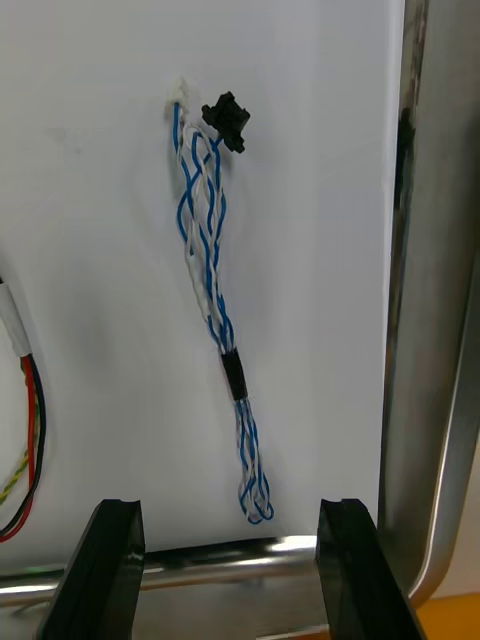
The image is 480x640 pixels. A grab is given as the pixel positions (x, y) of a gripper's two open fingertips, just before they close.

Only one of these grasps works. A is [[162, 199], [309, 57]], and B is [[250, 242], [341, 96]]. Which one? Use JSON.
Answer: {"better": "A", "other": "misses"}

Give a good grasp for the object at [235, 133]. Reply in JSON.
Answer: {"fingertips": [[188, 166], [272, 82]]}

